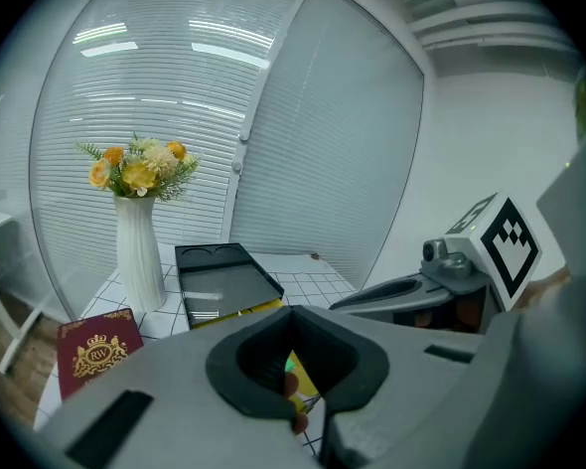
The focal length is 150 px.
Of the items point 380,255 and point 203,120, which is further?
point 380,255

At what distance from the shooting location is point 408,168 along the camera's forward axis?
34.49 inches

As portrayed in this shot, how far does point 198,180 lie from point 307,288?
1.771 ft

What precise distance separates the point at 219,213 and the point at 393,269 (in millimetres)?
1164

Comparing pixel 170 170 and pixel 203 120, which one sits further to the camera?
pixel 203 120

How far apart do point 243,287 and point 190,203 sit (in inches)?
15.48

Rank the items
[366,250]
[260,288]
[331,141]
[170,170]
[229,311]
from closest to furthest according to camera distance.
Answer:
[170,170] → [229,311] → [260,288] → [331,141] → [366,250]

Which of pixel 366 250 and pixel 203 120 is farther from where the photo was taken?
pixel 366 250

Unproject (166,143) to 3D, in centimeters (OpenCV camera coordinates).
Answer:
(-42.9, -31.1, 36.8)

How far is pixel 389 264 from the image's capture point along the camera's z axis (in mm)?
1006

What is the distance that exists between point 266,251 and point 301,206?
0.264 metres

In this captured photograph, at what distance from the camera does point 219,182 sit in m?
0.497

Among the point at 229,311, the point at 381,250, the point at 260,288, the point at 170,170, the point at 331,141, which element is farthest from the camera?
the point at 381,250

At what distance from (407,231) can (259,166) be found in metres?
1.029

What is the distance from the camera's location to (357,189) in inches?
29.75

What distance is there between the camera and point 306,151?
22.72 inches

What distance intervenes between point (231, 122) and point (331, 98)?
1.454ft

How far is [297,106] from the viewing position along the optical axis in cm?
48.9

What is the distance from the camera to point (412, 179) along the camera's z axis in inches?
34.55

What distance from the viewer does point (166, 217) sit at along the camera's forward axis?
1.508ft

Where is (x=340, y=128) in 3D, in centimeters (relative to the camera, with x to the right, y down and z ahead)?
(21.8, -48.4, 58.8)

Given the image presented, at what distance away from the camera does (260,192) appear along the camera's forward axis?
57.2cm

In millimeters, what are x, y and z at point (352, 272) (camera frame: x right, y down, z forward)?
(425, 275, 1023)
